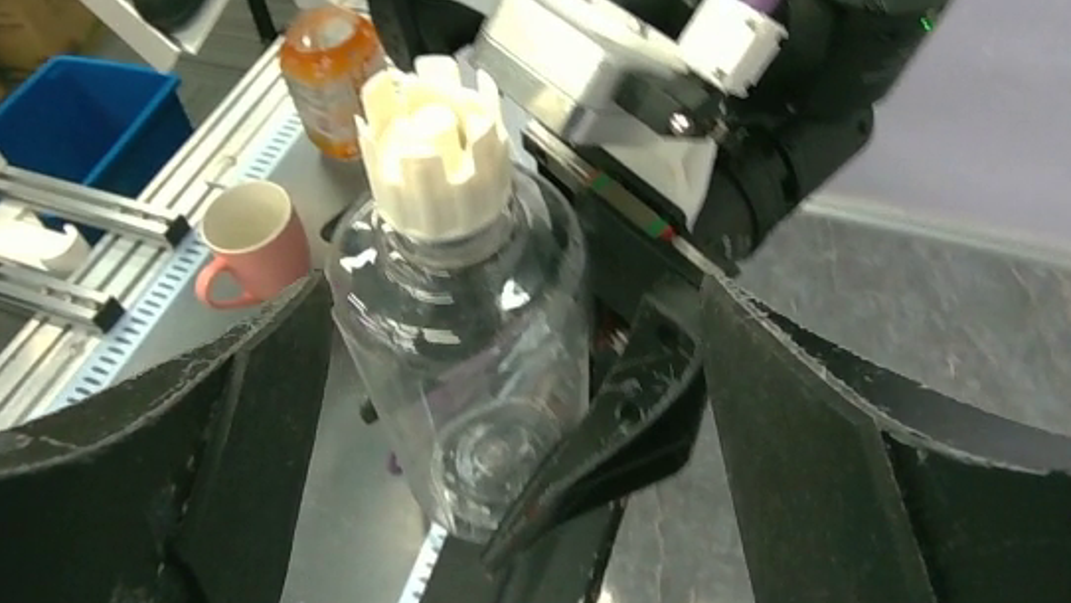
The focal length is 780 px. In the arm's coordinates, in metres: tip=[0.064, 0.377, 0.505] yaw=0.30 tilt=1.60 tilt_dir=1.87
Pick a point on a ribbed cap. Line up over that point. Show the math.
Ribbed cap: at (435, 141)
Going straight down, the gripper lands at: (529, 419)
Gap right in the picture ≈ -0.015 m
Gap up in the picture ≈ 0.027 m
Picture right, in the arm's axes = (cos(yaw), sin(yaw)) = (cos(0.30), sin(0.30)) = (0.955, 0.296)
Picture up, in the arm's axes = (-sin(yaw), cos(yaw)) = (-0.296, 0.955)
Move = gap right × picture right + gap up × picture up = -0.015 × (0.955, 0.296) + 0.027 × (-0.296, 0.955) = (-0.022, 0.021) m
Goal = tip + move = (0.064, 0.377) + (-0.022, 0.021) = (0.042, 0.398) m
Distance to move = √((-0.022)² + 0.021²) = 0.030 m
Already lined up (within 0.02 m)? 0.030 ≥ 0.02, so no
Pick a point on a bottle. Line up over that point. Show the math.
Bottle: at (457, 267)
Going straight down, the gripper lands at: (529, 419)
Gap right in the picture ≈ -0.013 m
Gap up in the picture ≈ 0.016 m
Picture right, in the arm's axes = (cos(yaw), sin(yaw)) = (cos(0.30), sin(0.30)) = (0.955, 0.296)
Picture up, in the arm's axes = (-sin(yaw), cos(yaw)) = (-0.296, 0.955)
Move = gap right × picture right + gap up × picture up = -0.013 × (0.955, 0.296) + 0.016 × (-0.296, 0.955) = (-0.017, 0.011) m
Goal = tip + move = (0.064, 0.377) + (-0.017, 0.011) = (0.047, 0.388) m
Distance to move = √((-0.017)² + 0.011²) = 0.02025 m
Already lined up (within 0.02 m)? 0.02025 ≥ 0.02, so no
